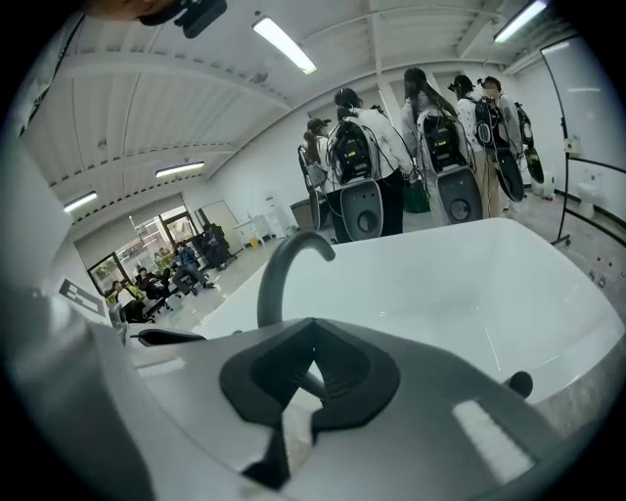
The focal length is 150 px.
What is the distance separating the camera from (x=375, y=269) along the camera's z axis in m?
0.74

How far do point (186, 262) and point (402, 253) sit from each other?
3.92 m

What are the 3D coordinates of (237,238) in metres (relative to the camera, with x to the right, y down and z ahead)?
(-2.502, -0.329, 4.349)

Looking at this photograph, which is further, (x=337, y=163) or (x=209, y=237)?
(x=209, y=237)

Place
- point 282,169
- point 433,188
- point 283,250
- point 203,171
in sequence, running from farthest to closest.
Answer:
point 203,171
point 282,169
point 433,188
point 283,250

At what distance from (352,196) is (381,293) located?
2.253 feet

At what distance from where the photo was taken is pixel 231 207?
166.11 inches

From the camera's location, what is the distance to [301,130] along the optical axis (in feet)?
8.63

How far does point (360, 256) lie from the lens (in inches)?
30.05

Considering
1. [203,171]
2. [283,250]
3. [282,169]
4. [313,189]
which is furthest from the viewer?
[203,171]

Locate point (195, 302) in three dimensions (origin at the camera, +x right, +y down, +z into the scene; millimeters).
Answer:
(-2191, 980, 2151)

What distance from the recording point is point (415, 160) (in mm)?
929

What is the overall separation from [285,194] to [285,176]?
1.378ft

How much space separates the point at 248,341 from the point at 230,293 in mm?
2441

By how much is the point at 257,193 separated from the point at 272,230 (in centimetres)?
108.5

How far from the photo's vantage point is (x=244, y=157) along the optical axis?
3253 mm

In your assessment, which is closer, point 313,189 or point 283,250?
point 283,250

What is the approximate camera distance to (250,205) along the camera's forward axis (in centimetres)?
393.3

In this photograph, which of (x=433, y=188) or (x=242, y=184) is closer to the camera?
(x=433, y=188)

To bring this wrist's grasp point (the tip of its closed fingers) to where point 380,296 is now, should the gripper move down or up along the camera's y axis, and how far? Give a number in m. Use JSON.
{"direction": "down", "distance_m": 0.211}

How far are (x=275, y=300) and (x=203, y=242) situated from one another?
421.7cm

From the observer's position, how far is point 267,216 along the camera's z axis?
12.495 feet

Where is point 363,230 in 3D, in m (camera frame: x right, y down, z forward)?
(0.344, -0.134, 1.056)

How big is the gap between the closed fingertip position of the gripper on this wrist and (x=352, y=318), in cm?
85.1

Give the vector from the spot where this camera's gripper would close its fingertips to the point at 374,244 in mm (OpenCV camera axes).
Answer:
(300, -76, 620)

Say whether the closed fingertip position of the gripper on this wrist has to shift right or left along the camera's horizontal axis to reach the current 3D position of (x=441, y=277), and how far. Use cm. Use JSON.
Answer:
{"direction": "right", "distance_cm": 63.6}

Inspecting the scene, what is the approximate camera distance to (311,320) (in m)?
0.10
